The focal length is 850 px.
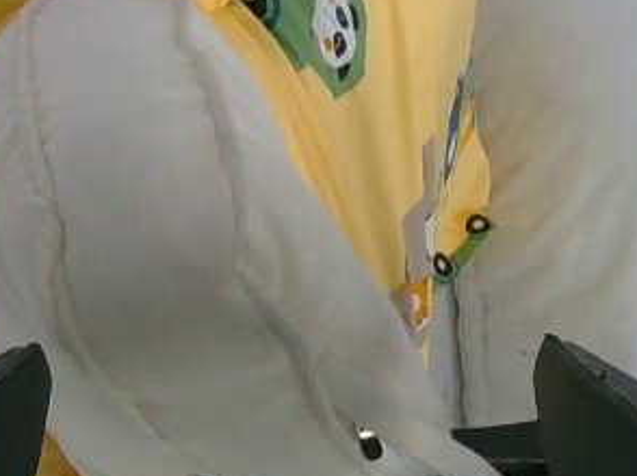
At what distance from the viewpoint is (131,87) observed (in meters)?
0.184

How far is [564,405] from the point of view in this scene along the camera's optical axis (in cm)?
13.4

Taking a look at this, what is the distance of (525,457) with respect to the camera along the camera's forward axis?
20.3cm

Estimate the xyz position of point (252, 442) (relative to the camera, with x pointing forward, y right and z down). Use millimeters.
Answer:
(187, -15, 45)

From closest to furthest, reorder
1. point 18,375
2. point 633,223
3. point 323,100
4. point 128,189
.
point 18,375 → point 128,189 → point 323,100 → point 633,223

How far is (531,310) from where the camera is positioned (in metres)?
0.618

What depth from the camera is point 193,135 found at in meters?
0.183

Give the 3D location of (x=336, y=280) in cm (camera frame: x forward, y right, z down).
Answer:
(19.0, 0.4, 0.9)

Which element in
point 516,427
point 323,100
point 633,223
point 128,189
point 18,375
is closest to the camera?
point 18,375

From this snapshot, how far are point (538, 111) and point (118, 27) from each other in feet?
1.492

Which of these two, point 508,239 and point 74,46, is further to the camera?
point 508,239

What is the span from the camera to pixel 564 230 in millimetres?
595

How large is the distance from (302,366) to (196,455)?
0.117 ft

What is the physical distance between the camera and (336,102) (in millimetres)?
273

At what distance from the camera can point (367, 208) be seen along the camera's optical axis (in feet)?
0.944

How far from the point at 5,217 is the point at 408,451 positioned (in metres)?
0.102

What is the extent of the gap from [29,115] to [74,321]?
0.148ft

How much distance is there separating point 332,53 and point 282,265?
0.112 metres

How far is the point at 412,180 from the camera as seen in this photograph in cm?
32.2

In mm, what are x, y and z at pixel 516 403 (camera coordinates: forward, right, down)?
(635, 147, 124)

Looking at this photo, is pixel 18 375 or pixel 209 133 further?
pixel 209 133

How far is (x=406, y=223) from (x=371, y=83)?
0.055 meters
